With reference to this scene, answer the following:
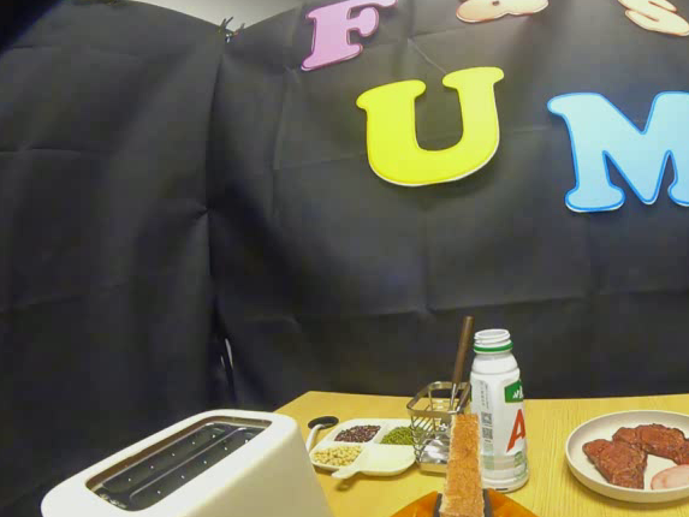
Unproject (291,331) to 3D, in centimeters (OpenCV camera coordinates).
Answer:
(-12.7, 18.6, 90.3)

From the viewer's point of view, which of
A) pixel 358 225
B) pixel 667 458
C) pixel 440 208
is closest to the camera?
pixel 667 458

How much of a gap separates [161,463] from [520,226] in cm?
68.9

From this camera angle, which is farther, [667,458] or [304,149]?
[304,149]

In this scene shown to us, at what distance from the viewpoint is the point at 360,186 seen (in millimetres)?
839

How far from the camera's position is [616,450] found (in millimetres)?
326

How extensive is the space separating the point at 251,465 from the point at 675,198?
0.79 meters

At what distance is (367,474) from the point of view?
1.416 ft

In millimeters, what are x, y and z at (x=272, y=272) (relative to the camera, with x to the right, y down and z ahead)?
(-171, 31, 923)

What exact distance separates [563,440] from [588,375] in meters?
0.23

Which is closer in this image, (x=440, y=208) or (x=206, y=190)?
(x=440, y=208)

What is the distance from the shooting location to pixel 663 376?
519mm

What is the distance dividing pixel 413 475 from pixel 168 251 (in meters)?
0.81

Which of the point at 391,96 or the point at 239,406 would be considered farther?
the point at 239,406

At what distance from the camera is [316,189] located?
88.3 centimetres

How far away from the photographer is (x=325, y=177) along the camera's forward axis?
2.881 ft

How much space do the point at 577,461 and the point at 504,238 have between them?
1.557ft

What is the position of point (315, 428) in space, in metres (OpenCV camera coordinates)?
(-0.062, 0.311, 0.594)

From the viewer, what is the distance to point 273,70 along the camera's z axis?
39.84 inches

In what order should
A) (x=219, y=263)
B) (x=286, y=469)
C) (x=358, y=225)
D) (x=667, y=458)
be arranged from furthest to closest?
(x=219, y=263) > (x=358, y=225) > (x=667, y=458) > (x=286, y=469)

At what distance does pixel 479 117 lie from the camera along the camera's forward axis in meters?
0.74

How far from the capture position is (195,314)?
965mm

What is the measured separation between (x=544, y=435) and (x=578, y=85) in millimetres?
780
